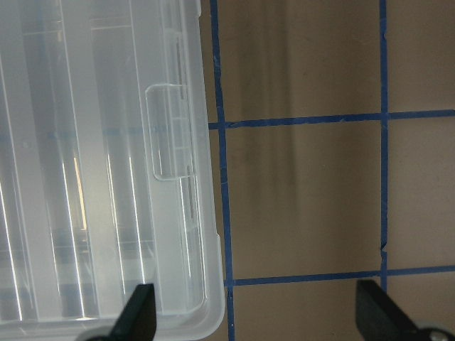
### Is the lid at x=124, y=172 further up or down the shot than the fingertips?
Up.

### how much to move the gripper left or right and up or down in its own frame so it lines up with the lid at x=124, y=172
5.5in to the left, 1.1in up.

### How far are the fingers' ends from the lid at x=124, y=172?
Roughly 11.3in.

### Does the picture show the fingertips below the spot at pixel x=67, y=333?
No.

